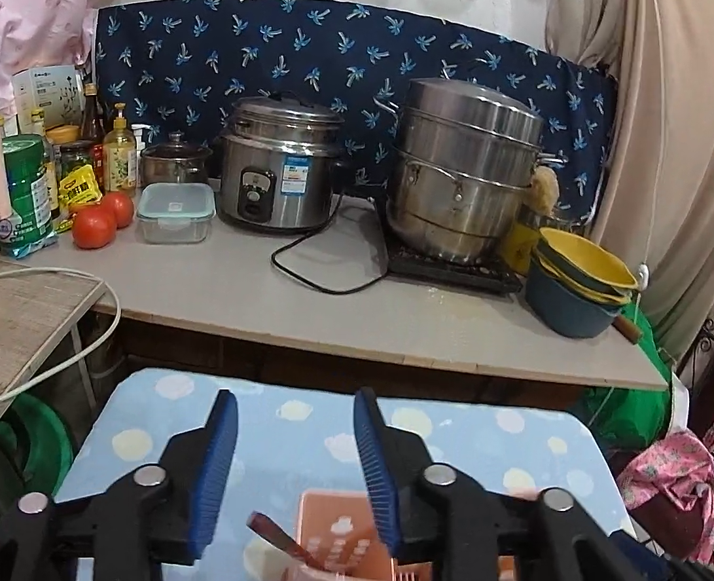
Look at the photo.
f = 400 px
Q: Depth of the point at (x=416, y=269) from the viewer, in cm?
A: Looks like 73.7 centimetres.
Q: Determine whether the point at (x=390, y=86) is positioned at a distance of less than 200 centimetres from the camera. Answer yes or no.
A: yes
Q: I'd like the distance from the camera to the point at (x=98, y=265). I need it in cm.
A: I'd estimate 57.8 centimetres.
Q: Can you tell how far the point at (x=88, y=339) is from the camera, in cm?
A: Maybe 57.3 centimetres.
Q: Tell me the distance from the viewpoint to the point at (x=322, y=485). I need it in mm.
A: Looks like 389 millimetres.
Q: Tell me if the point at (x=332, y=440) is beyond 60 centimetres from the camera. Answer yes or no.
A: no
